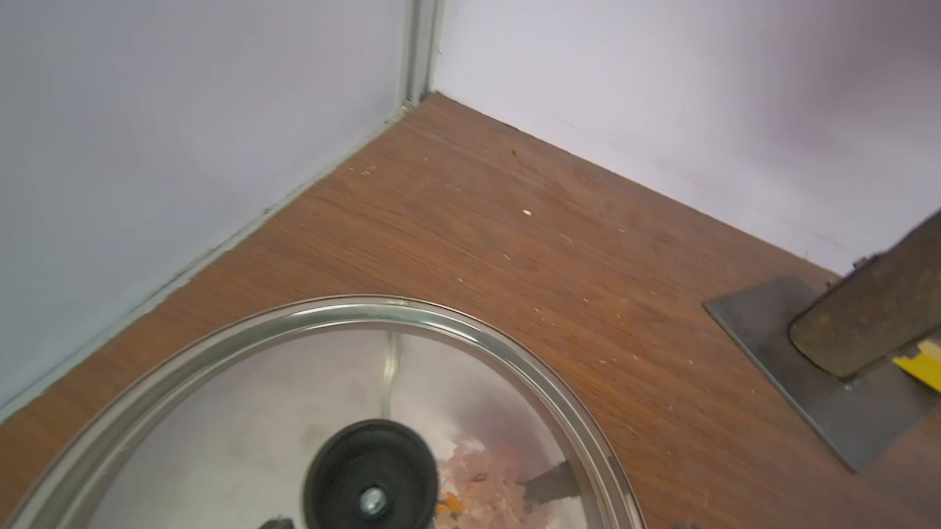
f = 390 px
is the metal base plate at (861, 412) more right than the gripper fingers
A. No
B. Yes
B

After going 30 centimeters forward, am I still short of the metal base plate?
A. No
B. Yes
A

